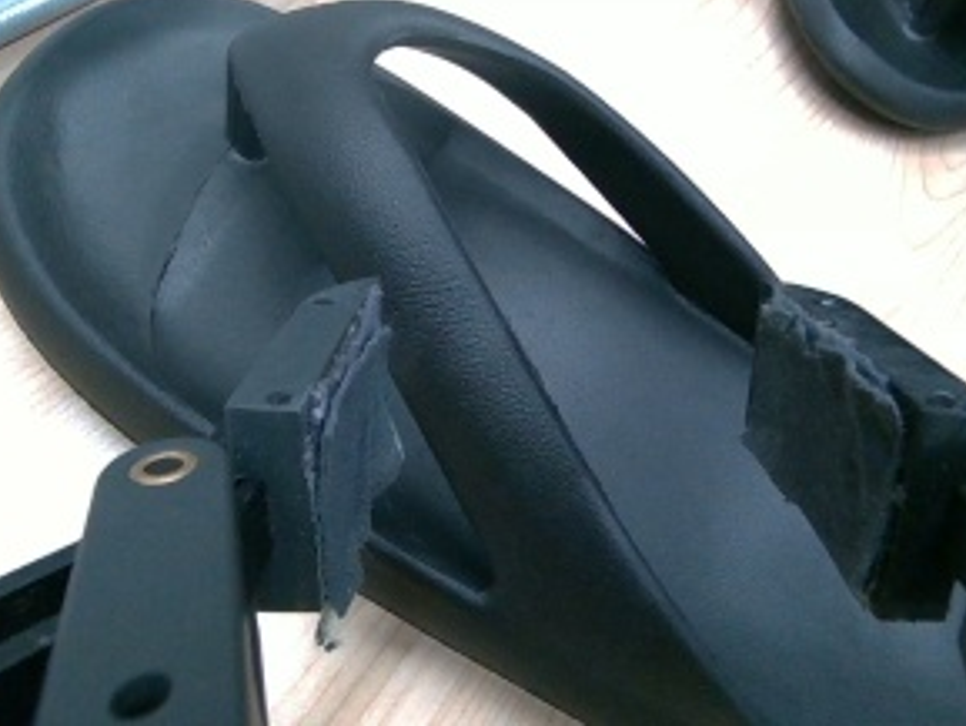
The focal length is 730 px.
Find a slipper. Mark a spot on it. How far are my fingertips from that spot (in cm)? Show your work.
Where the fingertips would meet: pixel (563, 337), depth ≈ 11.2 cm
Slipper: pixel (215, 172), depth ≈ 17.7 cm
Ahead = object depth − fingertip depth = 17.7 − 11.2 = 6.5 cm
Right of the fingertips ≈ -7.9 cm
Down from the fingertips ≈ -3.9 cm
Total distance = √(ahead² + right² + down²) = √(6.5² + (-7.9)² + (-3.9)²) = 10.9 cm
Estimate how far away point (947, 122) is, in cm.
26.9
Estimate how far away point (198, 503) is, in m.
0.063
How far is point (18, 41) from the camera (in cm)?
19.9
